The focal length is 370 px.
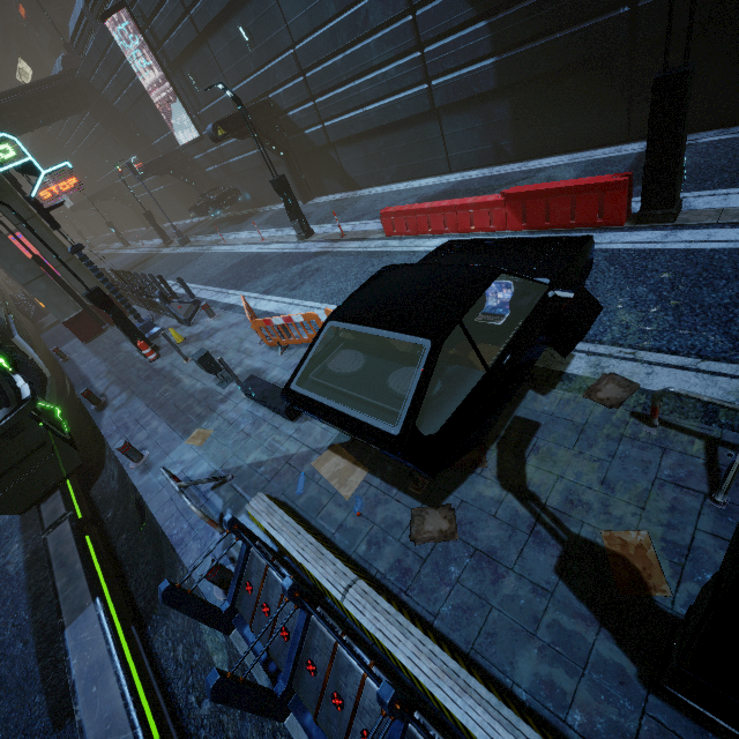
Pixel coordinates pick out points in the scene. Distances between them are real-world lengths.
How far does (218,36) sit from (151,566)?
882 inches

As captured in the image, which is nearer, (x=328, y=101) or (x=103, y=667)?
(x=103, y=667)

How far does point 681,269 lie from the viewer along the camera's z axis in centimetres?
616

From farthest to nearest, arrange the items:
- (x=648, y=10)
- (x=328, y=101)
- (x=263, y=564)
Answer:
(x=328, y=101) > (x=648, y=10) > (x=263, y=564)

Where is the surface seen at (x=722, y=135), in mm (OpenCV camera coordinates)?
(8562, -5676, 8969)

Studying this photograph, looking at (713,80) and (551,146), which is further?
(551,146)

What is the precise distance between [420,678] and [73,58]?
158 feet

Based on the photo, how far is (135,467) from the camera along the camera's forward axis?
7785 millimetres

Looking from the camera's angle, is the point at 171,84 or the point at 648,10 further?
the point at 171,84

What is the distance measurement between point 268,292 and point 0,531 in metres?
9.82

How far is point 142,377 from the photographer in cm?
1118

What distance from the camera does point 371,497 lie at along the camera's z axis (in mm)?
5145

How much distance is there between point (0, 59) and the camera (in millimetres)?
75438

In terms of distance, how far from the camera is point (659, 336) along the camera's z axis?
5.34 m

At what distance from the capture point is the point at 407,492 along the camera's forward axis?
4992 mm

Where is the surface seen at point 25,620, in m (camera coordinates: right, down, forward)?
(-6.75, 4.94, 7.27)

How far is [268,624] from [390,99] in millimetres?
16676

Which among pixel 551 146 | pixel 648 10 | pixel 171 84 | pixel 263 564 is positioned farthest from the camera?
pixel 171 84

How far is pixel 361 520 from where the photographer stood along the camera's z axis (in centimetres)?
494

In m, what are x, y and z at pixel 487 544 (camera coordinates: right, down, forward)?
(1.33, 1.96, 4.14)

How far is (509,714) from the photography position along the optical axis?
2510mm

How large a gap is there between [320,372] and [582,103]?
12.1m

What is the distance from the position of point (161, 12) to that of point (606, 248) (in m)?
24.4
